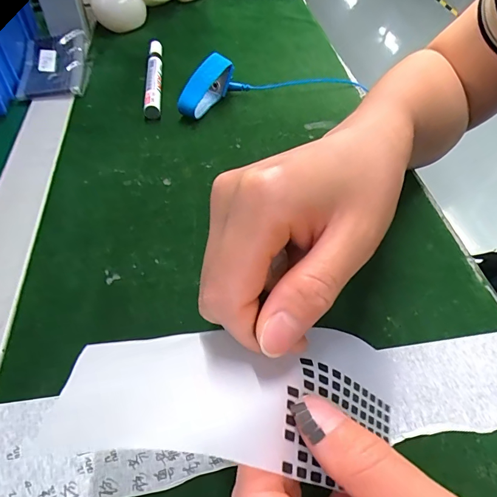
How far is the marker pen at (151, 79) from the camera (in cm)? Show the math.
Edges: (155, 39), (151, 120)
Real size across the line of sight ≈ 8.5 cm
Apparent size = √((155 - 151)² + (120 - 39)²) = 81 px
Focal length ≈ 380 px
Depth = focal length · real size / apparent size = 380 · 8.5 / 81 = 39.9 cm
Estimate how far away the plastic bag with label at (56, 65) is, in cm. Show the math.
Edges: (23, 67), (88, 67)
Real size across the line of sight ≈ 6.9 cm
Apparent size = 88 - 23 = 65 px
Depth = focal length · real size / apparent size = 380 · 6.9 / 65 = 40.3 cm
